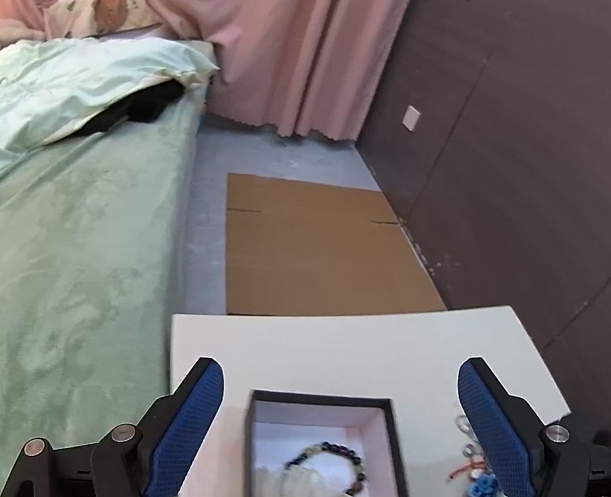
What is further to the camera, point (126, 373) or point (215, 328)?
point (215, 328)

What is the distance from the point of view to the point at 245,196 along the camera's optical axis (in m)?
1.272

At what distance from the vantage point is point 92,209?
39.3 cm

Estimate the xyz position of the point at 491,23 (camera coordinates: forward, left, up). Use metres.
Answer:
(0.865, -0.596, 0.774)

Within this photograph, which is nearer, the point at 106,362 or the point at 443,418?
the point at 106,362

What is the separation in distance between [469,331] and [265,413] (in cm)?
27.7

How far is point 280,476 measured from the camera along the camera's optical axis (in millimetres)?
215

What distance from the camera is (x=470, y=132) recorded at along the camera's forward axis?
99.5cm

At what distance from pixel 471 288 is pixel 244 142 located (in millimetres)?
1195

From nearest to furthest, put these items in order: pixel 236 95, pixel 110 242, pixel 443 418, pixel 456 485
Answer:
pixel 456 485, pixel 443 418, pixel 110 242, pixel 236 95

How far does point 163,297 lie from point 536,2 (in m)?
1.188

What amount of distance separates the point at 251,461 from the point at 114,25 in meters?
1.732

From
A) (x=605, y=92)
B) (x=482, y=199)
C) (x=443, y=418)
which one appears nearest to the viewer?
(x=443, y=418)

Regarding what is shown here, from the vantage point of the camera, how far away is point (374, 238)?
1.265 m

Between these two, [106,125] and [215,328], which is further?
[106,125]

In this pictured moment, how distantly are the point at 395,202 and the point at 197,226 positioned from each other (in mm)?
814

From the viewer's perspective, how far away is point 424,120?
1239mm

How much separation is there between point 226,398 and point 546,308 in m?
0.784

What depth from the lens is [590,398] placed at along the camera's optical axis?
20.67 inches

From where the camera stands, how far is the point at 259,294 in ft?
3.116

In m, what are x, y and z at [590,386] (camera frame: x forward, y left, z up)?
(0.531, -0.628, -0.301)

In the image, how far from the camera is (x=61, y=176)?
16.54 inches

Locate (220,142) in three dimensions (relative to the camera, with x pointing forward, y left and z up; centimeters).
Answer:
(154.5, 40.4, 49.8)
